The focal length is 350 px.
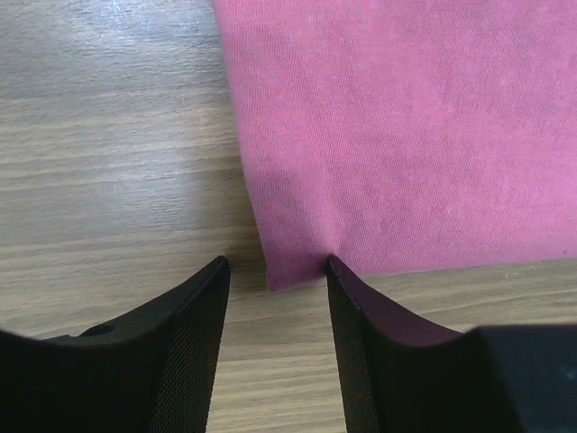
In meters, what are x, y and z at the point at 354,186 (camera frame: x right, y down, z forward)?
(0.025, -0.014, 0.141)

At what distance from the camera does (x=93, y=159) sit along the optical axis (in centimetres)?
12.9

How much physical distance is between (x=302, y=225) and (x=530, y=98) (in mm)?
98

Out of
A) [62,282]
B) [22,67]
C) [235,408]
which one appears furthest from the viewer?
[235,408]

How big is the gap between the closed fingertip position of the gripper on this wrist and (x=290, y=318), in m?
0.04

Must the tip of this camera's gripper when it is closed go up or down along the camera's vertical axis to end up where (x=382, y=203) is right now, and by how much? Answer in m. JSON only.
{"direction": "up", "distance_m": 0.026}

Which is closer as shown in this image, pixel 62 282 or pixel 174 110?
pixel 174 110

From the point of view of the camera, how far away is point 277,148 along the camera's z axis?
13.2 cm

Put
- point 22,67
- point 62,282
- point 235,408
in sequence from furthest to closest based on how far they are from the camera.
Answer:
point 235,408, point 62,282, point 22,67

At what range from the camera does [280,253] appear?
15.0 centimetres

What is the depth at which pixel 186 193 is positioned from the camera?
0.451 ft

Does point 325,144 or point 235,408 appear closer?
point 325,144

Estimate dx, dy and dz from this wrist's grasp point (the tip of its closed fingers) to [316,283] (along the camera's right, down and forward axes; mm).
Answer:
(18, 10, 12)

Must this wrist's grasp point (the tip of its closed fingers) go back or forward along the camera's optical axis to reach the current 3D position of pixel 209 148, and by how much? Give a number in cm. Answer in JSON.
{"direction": "back", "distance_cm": 1.9}

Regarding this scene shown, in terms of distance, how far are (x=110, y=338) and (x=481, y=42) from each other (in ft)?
0.46

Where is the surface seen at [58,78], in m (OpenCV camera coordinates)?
(-0.078, -0.047, 0.117)

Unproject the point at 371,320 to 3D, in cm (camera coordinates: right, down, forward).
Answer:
(1.9, 2.3, 8.1)

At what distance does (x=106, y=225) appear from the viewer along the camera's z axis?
0.464 feet

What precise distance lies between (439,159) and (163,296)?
0.11 metres

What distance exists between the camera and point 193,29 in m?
0.11

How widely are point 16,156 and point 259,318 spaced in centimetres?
11.7

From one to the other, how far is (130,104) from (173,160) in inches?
0.93

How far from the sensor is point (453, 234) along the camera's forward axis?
6.07 inches

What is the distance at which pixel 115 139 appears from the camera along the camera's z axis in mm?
127

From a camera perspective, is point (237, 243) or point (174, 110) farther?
point (237, 243)

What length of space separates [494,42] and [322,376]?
16.8cm

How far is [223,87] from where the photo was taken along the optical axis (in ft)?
0.40
